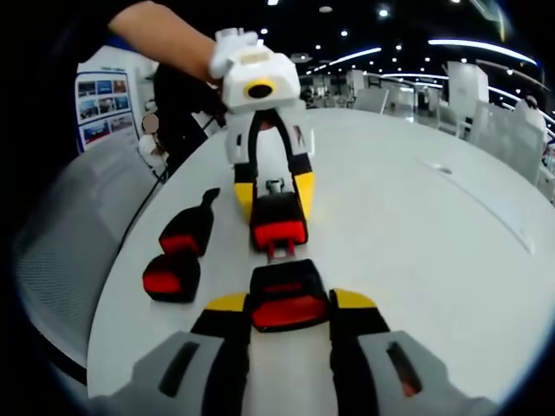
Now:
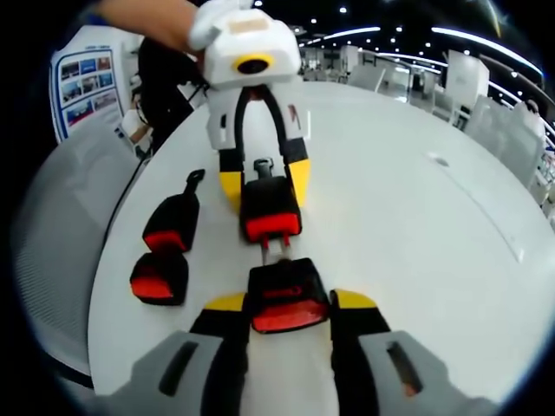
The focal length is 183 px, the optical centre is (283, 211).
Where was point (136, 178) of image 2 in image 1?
[153, 196]
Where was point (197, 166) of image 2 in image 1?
[212, 185]
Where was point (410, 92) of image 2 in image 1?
[416, 111]
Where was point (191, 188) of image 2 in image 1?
[206, 203]
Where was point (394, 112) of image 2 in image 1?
[398, 130]
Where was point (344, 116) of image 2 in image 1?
[351, 138]
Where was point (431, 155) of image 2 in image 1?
[435, 165]
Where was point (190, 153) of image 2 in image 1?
[205, 175]
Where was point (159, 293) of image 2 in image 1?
[171, 289]
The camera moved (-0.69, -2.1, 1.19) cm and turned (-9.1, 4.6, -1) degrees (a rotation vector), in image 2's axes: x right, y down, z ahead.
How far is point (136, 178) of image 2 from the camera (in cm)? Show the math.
In image 1: (153, 196)
Lens distortion: too large to triangulate
Depth by eye ≈ 29.7 cm
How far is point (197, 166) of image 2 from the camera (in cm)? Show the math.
In image 1: (212, 185)
Lens distortion: too large to triangulate
Depth by eye ≈ 28.5 cm
